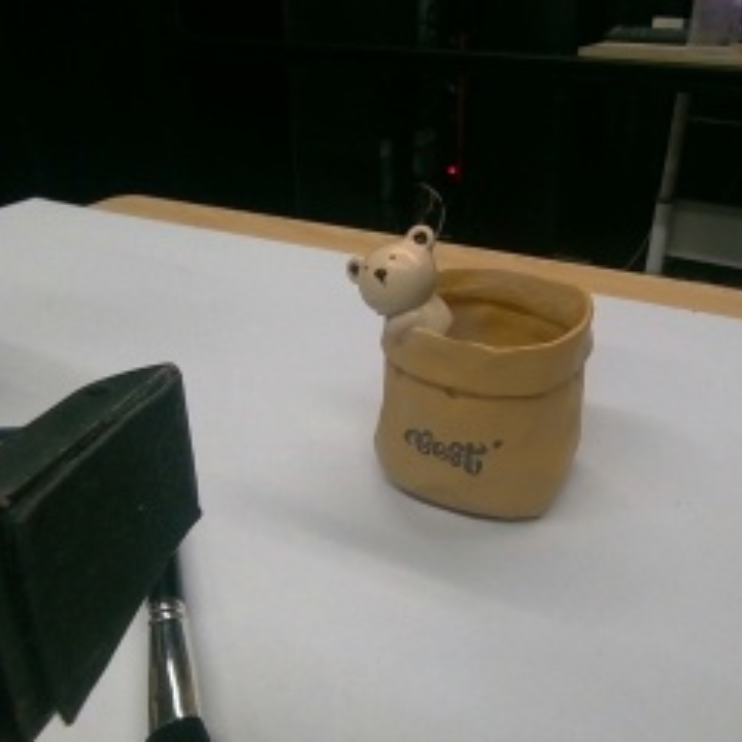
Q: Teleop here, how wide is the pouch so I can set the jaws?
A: 7.3 cm
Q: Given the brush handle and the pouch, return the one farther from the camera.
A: The pouch
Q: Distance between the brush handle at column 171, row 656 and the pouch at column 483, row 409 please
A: 12.2 cm
